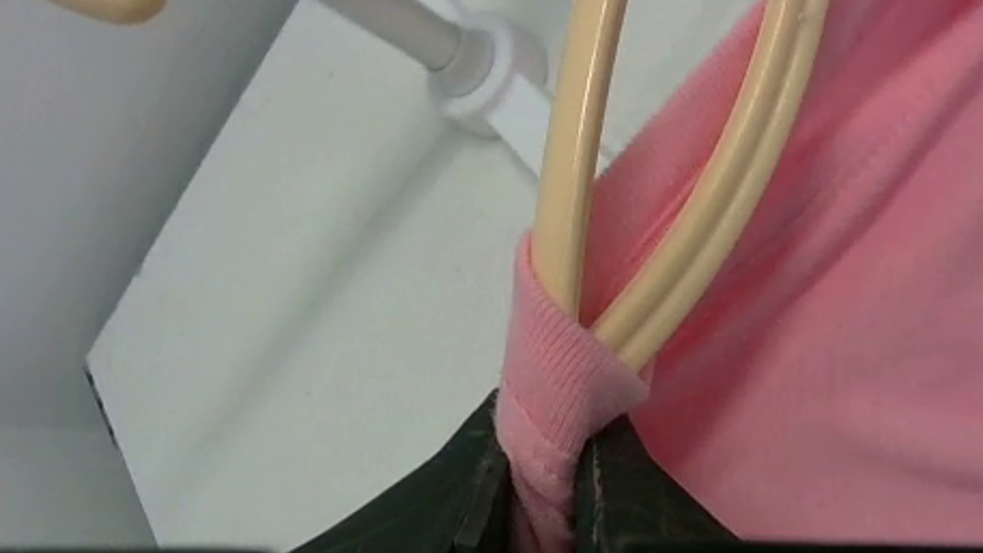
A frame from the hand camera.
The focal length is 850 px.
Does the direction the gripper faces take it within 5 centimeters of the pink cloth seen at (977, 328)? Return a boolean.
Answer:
false
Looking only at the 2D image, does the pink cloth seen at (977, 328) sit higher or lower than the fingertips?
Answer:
higher
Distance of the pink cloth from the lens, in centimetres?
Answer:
19 centimeters
